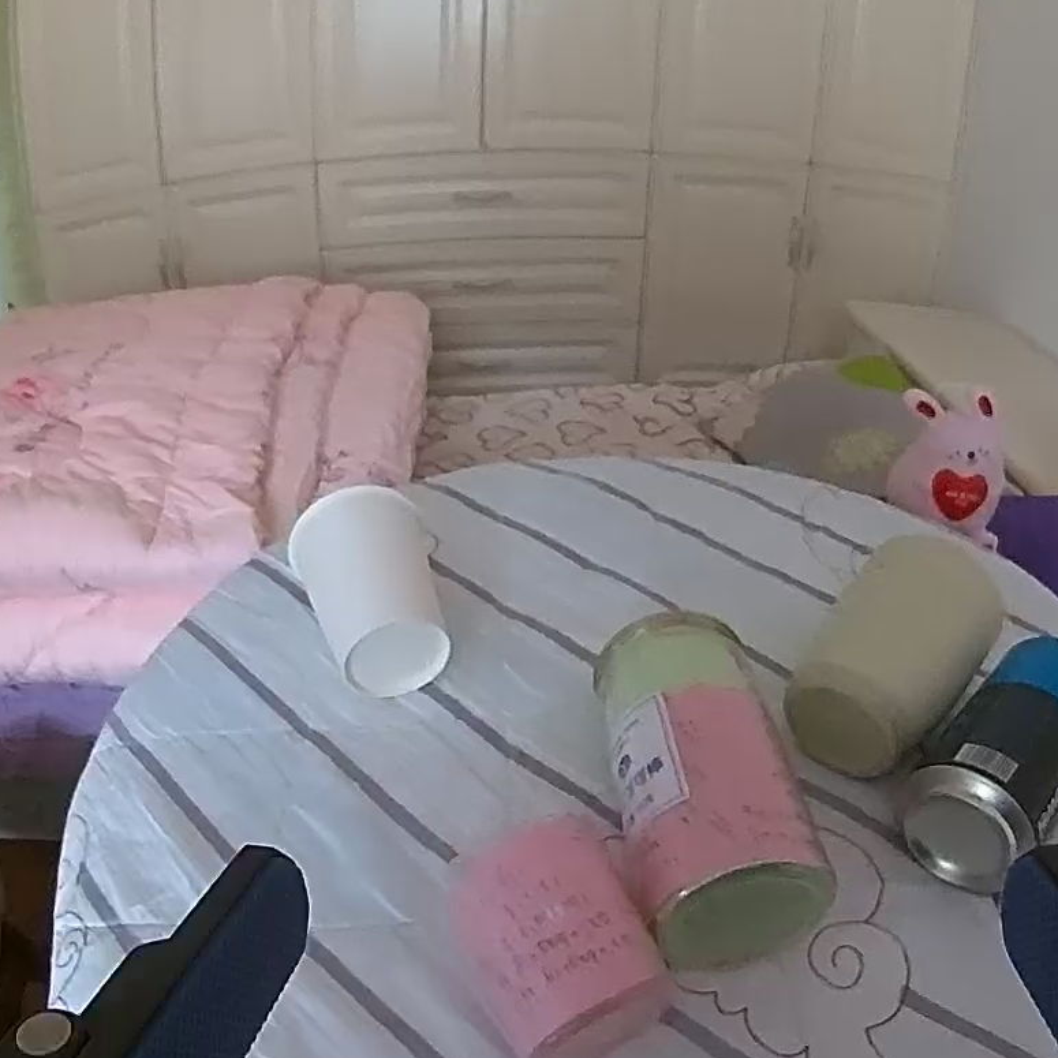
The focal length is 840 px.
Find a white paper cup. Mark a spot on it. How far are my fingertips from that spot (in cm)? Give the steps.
Where the fingertips would meet: at (646, 829), depth ≈ 13.1 cm
White paper cup: at (372, 586), depth ≈ 36.8 cm
Forward = object depth - fingertip depth = 36.8 - 13.1 = 23.7 cm
Right of the fingertips ≈ -12.5 cm
Down from the fingertips ≈ -4.5 cm
Total distance = sqrt(forward^2 + right^2 + down^2) = sqrt(23.7^2 + (-12.5)^2 + (-4.5)^2) = 27.2 cm
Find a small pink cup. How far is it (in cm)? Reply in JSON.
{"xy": [556, 956], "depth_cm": 23.5}
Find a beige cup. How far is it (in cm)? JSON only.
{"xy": [893, 675], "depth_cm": 34.0}
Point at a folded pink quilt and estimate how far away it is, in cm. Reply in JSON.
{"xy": [94, 475], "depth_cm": 83.7}
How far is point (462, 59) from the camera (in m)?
1.578
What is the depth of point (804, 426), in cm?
135.1
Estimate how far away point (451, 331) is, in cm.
197.4
